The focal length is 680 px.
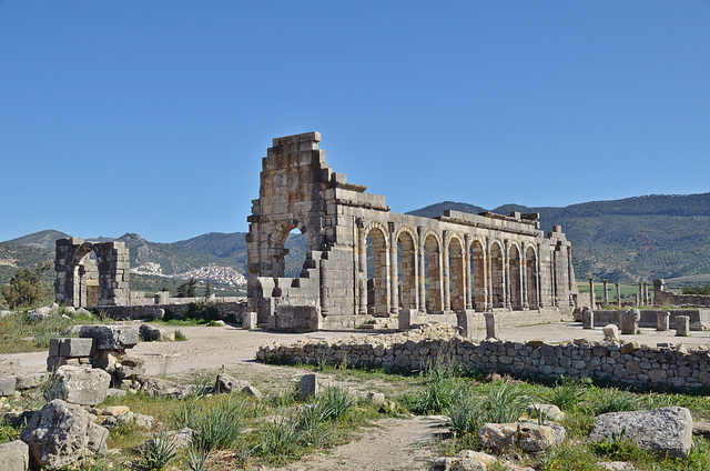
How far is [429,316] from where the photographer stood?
28906 mm

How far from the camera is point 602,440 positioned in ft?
26.0

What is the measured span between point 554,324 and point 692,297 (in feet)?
61.9

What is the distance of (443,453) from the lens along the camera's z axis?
24.7 feet

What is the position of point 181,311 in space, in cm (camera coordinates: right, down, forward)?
(-700, 306, 2755)

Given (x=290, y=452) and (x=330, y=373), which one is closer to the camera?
(x=290, y=452)

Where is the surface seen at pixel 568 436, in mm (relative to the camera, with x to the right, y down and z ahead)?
(2573, 2412, 8234)

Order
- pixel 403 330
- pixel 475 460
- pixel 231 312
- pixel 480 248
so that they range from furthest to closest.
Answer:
pixel 480 248 > pixel 231 312 > pixel 403 330 > pixel 475 460

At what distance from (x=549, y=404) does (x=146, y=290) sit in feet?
227

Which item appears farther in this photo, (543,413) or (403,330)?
(403,330)

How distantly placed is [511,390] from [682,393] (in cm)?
325

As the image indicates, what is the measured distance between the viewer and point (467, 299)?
113 ft

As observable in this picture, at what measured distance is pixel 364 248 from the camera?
26906 mm

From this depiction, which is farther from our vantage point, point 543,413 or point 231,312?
point 231,312

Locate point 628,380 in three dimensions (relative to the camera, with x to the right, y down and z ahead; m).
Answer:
(4.80, 2.54, 11.99)

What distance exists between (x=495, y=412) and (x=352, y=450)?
1919 mm

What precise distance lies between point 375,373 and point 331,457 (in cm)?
588

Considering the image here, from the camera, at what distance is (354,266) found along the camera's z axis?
26.2 m

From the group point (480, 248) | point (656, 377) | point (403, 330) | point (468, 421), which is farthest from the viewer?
point (480, 248)

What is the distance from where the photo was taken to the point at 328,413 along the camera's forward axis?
29.3 feet

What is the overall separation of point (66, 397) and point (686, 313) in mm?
25983

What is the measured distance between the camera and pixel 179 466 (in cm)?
700

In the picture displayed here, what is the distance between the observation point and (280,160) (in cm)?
2728
